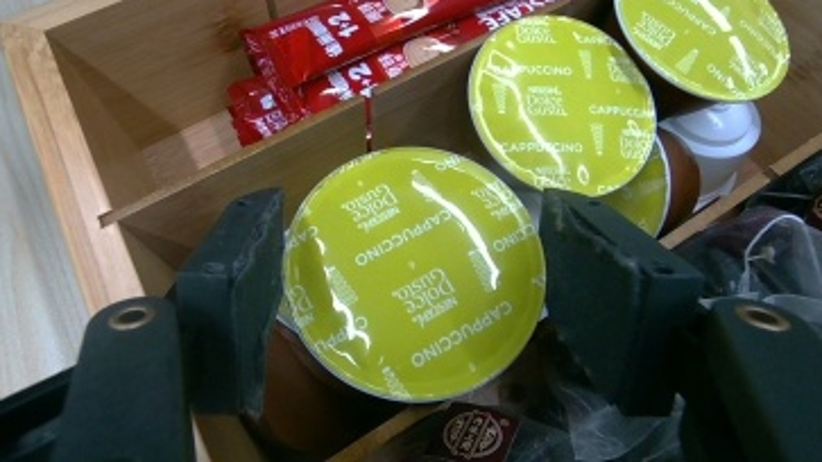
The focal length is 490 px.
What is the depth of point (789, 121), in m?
0.168
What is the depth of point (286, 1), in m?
0.176
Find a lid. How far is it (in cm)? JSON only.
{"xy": [413, 263], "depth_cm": 8.4}
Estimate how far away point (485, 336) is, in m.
0.079
